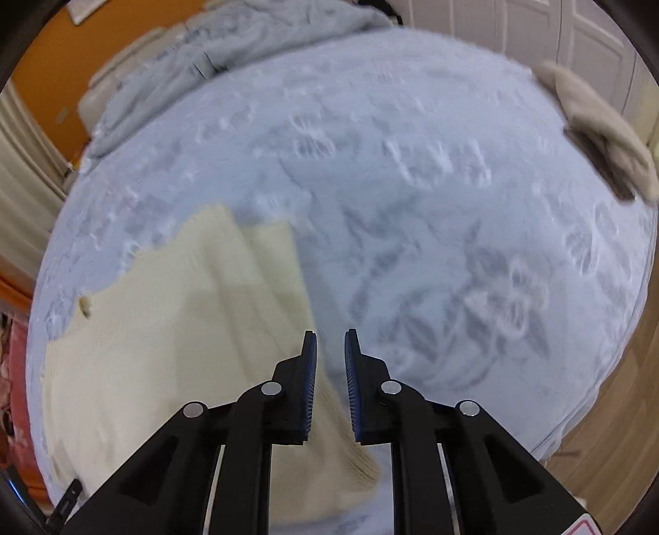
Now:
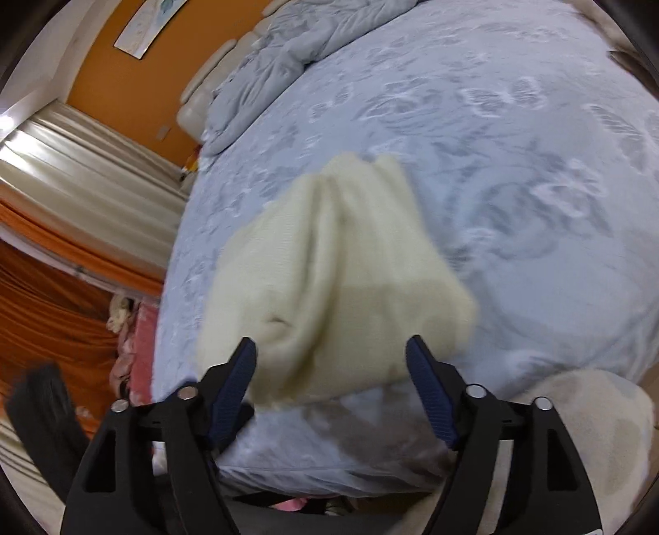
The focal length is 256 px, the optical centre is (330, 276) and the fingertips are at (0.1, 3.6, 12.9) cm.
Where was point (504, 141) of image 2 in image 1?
[436, 224]
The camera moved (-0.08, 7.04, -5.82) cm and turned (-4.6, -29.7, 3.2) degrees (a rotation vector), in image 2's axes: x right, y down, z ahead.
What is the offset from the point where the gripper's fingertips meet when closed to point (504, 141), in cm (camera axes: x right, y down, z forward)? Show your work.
Match in image 1: (436, 224)
Lens distortion: too large to triangulate
Estimated depth ≈ 18.3 cm
Right of the camera ≈ 17.2 cm
Down from the camera ≈ -13.4 cm
From the fingertips = (right, down, depth) − fingertips = (17.2, -13.4, 18.3) − (0.1, 3.6, 12.9) = (17.1, -17.0, 5.4) cm
Would closing now pinch that exact spot? no
